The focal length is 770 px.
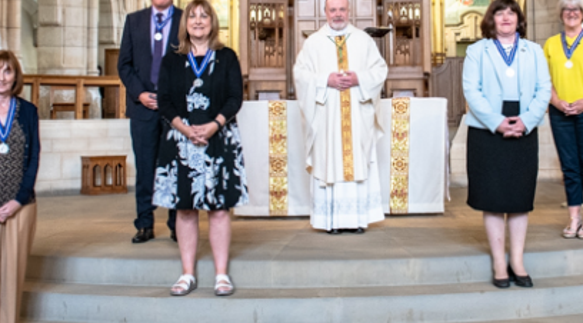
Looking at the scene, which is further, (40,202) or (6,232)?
(40,202)

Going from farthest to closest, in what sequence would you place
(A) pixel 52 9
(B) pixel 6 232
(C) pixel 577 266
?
(A) pixel 52 9 → (C) pixel 577 266 → (B) pixel 6 232

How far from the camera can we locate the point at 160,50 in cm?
441

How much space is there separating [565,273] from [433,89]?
26.4 ft

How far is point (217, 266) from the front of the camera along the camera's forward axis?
3.69 metres

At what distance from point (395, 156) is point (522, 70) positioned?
1.92 meters

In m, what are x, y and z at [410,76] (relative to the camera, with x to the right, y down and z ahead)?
(1.64, -1.16, 10.39)

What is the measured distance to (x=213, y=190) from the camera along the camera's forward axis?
356 centimetres

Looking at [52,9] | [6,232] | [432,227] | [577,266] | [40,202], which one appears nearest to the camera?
[6,232]

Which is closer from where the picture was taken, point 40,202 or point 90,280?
point 90,280

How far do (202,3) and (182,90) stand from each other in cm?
42

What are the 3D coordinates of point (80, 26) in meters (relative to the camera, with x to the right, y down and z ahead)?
(-3.21, -2.08, 12.07)

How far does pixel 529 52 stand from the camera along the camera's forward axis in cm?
361

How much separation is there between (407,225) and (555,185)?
11.9 feet

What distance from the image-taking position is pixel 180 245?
12.0 ft

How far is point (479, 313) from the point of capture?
11.5ft

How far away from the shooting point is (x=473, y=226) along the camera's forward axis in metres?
4.90

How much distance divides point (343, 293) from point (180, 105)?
1.15m

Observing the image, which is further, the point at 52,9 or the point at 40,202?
the point at 52,9

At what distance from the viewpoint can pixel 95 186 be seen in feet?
26.5

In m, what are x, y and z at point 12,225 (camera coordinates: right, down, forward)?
(-1.13, 0.26, 3.27)

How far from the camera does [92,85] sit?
878cm

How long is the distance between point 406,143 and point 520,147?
1880mm
